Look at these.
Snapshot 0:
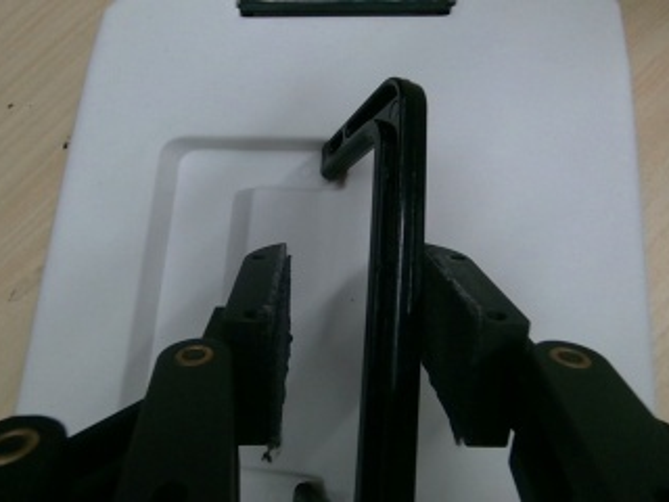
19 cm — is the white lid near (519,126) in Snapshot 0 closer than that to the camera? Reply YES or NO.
YES
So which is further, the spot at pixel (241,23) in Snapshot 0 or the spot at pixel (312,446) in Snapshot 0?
the spot at pixel (241,23) in Snapshot 0
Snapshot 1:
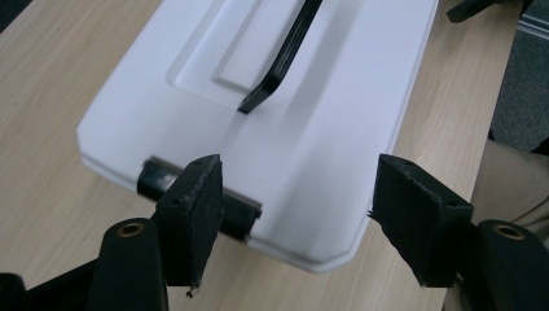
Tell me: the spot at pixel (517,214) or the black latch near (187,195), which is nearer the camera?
the black latch near (187,195)
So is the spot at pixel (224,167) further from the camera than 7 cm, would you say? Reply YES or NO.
YES
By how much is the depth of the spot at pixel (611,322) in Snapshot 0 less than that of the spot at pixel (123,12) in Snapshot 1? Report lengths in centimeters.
25 cm
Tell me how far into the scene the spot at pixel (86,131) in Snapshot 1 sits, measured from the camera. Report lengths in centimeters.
approx. 16 cm
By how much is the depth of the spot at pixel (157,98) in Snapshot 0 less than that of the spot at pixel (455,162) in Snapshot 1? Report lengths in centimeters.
16 cm
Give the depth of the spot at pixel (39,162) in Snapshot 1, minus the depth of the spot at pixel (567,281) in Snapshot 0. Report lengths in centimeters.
18 cm
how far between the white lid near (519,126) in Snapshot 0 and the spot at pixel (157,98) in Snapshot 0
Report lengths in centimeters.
approx. 11 cm
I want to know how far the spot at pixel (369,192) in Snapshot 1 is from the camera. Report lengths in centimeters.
approx. 15 cm
